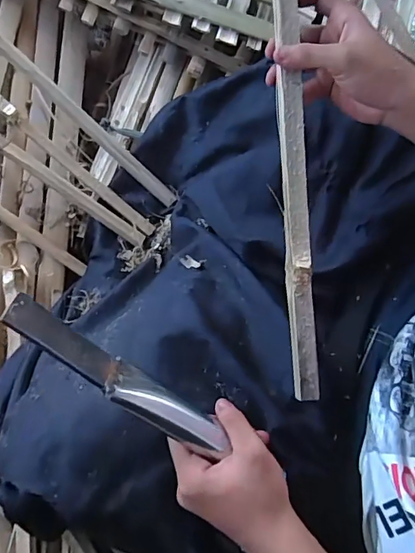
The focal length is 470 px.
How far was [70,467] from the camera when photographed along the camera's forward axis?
0.418 metres

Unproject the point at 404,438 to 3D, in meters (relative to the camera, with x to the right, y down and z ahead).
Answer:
(0.165, 0.130, 0.403)

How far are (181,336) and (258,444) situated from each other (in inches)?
4.87

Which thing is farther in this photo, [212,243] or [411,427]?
[212,243]

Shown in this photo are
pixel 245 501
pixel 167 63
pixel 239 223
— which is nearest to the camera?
pixel 245 501

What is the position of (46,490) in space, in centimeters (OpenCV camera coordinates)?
(-13.6, 17.7, 42.3)

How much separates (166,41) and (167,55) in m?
0.019

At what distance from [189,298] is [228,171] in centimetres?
15.8

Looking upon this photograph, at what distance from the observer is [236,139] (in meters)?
0.562

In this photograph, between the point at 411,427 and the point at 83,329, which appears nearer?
the point at 411,427

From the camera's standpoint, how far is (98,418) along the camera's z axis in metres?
0.430

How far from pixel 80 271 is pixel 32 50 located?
31.5 cm

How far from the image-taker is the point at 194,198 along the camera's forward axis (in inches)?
22.60

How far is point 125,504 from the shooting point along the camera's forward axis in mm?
423

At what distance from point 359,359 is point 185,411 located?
19.6 cm

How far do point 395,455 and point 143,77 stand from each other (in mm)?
546

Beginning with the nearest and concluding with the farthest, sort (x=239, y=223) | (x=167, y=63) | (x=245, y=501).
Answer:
1. (x=245, y=501)
2. (x=239, y=223)
3. (x=167, y=63)

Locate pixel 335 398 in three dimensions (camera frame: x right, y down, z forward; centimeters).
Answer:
(12.5, 11.4, 46.8)

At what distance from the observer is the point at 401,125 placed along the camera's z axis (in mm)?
387

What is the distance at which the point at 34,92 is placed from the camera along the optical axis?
0.600 meters

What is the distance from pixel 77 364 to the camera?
1.155 feet

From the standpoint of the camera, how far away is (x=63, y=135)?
0.617 meters
